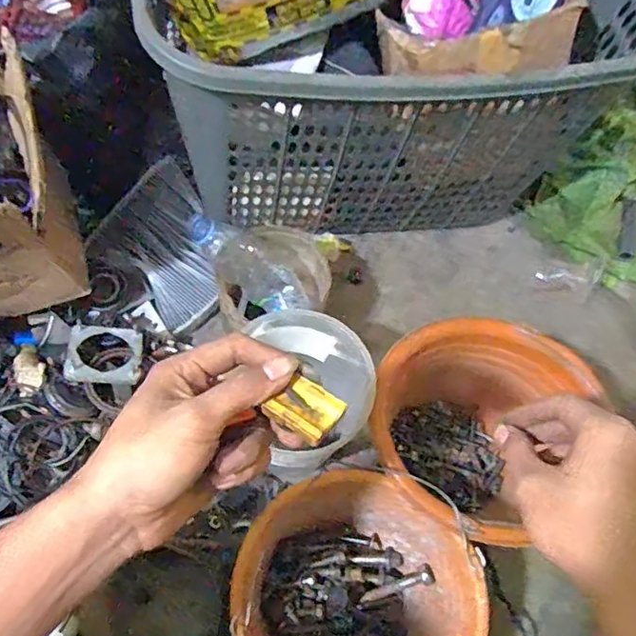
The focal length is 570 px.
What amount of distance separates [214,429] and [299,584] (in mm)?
413

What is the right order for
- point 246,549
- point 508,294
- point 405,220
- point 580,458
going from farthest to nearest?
point 508,294
point 405,220
point 246,549
point 580,458

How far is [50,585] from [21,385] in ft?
1.357

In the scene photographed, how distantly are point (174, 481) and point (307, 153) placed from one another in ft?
1.634

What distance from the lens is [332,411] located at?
296 millimetres

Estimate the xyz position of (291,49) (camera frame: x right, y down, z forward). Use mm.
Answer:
(-39, -319, 755)

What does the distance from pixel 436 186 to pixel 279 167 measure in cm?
21.4

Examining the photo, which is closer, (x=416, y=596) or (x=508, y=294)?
(x=416, y=596)

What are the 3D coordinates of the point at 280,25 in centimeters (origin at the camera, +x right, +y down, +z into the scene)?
(-4.8, -31.3, 68.1)

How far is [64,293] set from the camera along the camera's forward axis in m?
0.694

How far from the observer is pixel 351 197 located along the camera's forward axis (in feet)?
2.605

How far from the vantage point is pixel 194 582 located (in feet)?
2.186

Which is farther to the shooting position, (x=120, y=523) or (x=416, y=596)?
(x=416, y=596)

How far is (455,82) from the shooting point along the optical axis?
24.63 inches

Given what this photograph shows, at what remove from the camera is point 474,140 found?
2.376 feet

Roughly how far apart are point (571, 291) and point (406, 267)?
0.807 ft

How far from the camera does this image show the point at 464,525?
571 millimetres

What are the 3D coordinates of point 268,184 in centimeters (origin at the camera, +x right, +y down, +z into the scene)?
(-6.6, -16.0, 74.1)

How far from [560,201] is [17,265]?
0.774 metres

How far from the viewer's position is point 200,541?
2.237 feet

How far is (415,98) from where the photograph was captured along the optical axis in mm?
627

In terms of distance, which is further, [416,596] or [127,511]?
[416,596]

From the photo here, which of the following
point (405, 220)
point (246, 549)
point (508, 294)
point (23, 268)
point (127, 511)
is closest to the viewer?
point (127, 511)
